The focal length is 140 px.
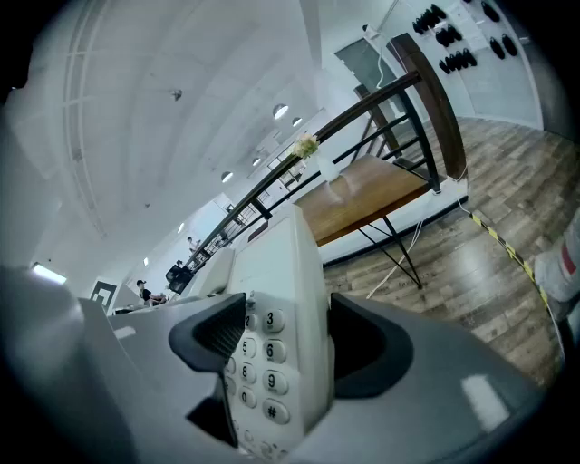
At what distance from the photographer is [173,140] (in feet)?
8.681

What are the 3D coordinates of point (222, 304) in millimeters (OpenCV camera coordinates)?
(-38, 42, 67)

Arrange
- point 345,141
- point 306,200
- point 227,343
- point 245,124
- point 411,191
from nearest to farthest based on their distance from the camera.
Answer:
point 227,343 → point 411,191 → point 306,200 → point 345,141 → point 245,124

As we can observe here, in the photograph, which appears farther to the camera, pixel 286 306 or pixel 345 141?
pixel 345 141

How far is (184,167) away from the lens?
151.87 inches

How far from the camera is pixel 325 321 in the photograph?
72mm

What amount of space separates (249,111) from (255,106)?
0.230 meters

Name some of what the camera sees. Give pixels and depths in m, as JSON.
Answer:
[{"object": "white telephone", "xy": [287, 264], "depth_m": 0.094}]

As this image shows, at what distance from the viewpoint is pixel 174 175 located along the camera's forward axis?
146.14 inches

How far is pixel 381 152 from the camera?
1.917m

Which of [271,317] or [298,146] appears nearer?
[271,317]

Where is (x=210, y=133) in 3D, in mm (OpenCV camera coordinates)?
(-2567, -3141, 3595)

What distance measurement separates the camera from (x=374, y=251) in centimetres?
104.2

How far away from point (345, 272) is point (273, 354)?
1192mm

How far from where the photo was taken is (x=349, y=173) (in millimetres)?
712

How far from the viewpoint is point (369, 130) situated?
1.809m

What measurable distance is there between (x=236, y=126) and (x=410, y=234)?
5444mm

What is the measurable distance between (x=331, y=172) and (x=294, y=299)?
848mm
